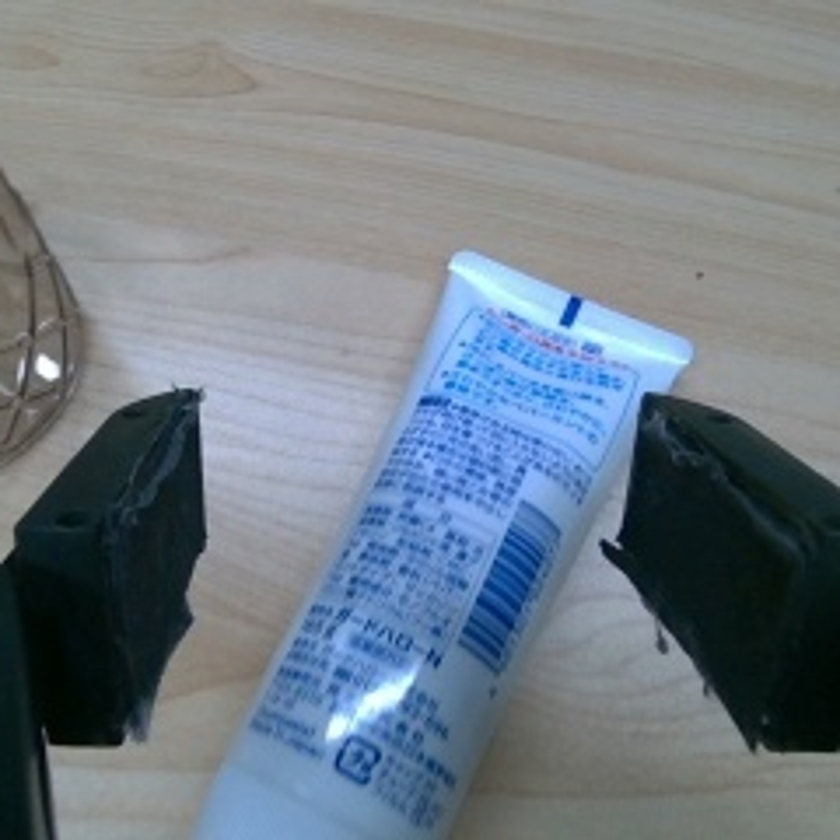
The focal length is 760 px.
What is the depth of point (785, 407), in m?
0.182
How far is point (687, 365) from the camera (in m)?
0.179
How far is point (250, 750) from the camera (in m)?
0.123
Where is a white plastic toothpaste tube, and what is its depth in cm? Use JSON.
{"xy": [355, 754], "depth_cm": 11.8}
